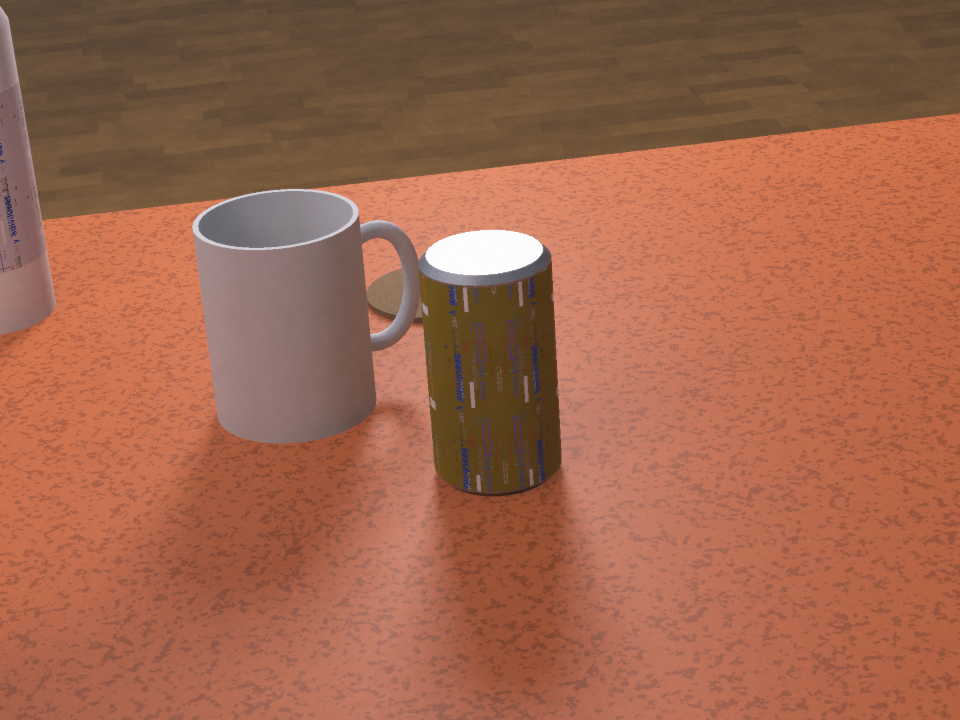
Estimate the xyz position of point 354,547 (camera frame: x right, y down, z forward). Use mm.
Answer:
(-61, 92, 978)

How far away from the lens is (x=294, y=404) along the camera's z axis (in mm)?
1073

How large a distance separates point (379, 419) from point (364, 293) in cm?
7.1

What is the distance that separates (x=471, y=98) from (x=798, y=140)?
89.82 inches

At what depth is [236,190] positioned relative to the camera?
3344 mm

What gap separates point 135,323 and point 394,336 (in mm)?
201

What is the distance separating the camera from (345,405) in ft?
3.565

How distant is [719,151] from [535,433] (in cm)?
51.8

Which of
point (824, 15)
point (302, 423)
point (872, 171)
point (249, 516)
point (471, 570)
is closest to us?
point (471, 570)

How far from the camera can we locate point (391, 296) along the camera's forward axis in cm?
124.6

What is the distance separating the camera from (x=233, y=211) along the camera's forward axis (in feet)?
3.632

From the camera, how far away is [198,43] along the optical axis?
4.170 meters

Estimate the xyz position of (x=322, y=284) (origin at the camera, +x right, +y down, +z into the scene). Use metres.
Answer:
(-0.083, -0.040, 1.052)

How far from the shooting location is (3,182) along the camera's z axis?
120.7cm

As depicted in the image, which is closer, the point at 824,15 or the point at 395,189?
the point at 395,189

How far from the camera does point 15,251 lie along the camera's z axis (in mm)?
1226

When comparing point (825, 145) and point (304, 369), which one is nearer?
point (304, 369)
